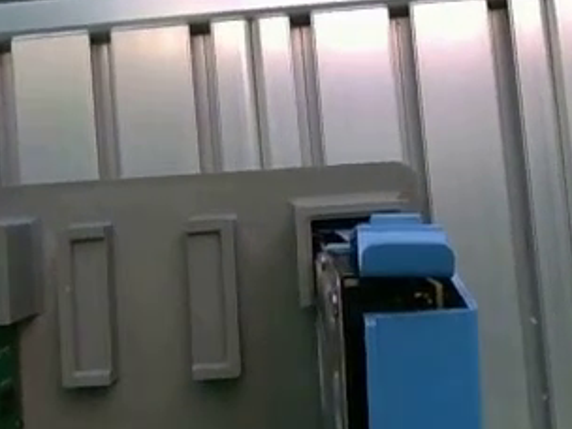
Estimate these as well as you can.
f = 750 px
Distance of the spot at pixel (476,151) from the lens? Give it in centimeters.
Approximately 29 cm.
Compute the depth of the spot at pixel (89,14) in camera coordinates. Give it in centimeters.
Maybe 29 cm.
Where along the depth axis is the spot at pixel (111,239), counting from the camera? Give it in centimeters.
The depth is 28 cm.
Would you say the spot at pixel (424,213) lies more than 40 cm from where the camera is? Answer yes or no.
No.
